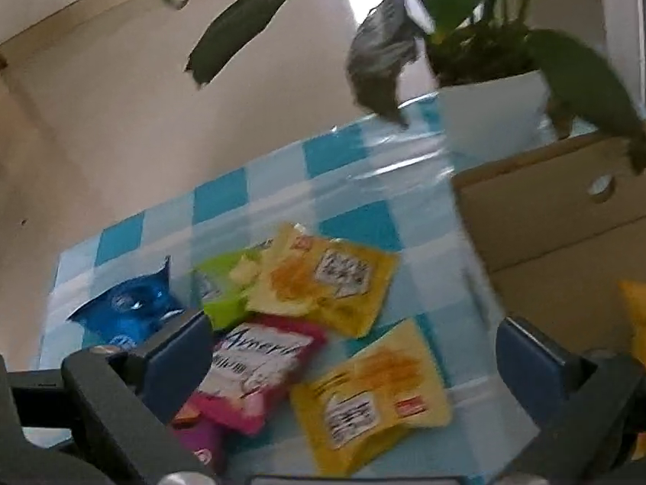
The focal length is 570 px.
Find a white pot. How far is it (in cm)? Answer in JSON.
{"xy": [491, 120], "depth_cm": 39.1}
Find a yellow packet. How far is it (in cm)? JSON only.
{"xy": [364, 406], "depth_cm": 29.4}
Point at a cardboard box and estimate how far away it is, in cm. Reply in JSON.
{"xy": [559, 223], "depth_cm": 32.9}
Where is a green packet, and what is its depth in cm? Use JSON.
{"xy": [224, 279], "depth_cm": 39.3}
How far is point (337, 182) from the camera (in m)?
0.463
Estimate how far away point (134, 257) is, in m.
0.478
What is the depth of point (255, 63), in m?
1.413
